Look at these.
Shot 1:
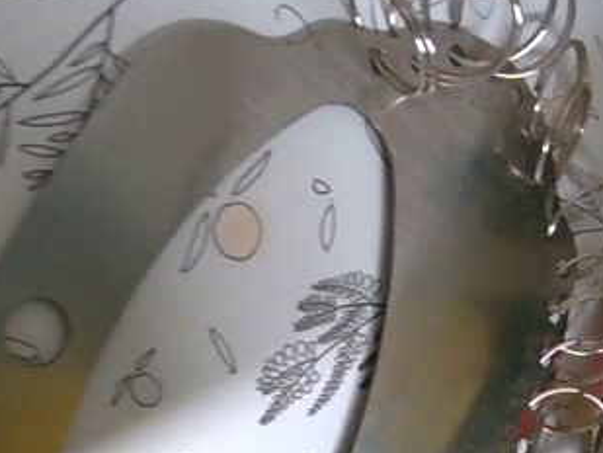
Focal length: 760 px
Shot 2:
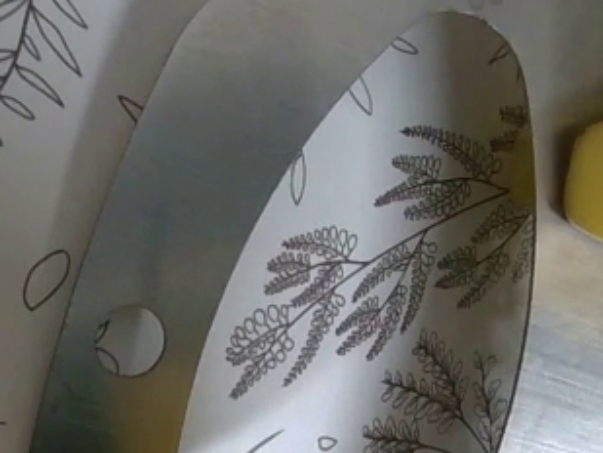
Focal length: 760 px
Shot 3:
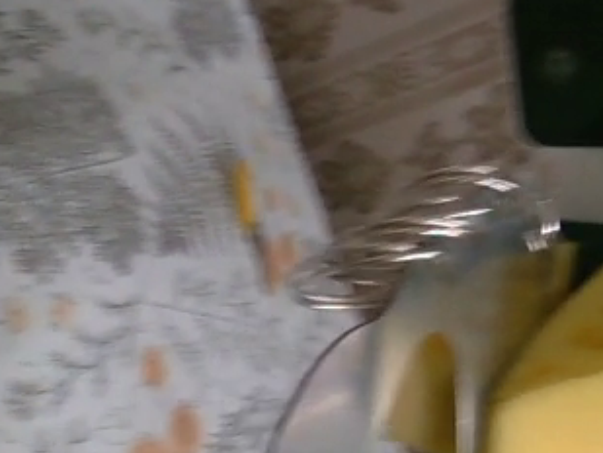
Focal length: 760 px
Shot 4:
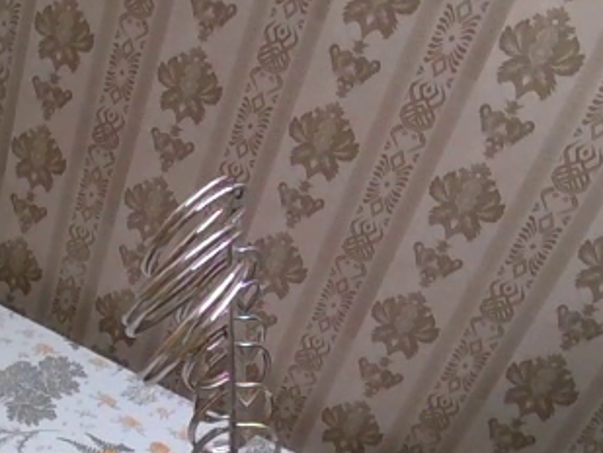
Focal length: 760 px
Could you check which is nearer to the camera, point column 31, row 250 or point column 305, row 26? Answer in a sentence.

Point column 305, row 26 is the nearer one.

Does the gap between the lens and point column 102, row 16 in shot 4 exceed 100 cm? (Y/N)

N.

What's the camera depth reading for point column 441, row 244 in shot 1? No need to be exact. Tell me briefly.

Looks like 15 cm.

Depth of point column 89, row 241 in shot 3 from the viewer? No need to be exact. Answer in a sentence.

I'd estimate 36 cm.

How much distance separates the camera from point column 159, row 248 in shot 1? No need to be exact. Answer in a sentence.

The camera is 11 cm from point column 159, row 248 in shot 1.

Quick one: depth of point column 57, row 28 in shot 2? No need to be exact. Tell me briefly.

Roughly 9 cm.

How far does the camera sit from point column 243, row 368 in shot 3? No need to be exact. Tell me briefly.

46 cm from the camera.

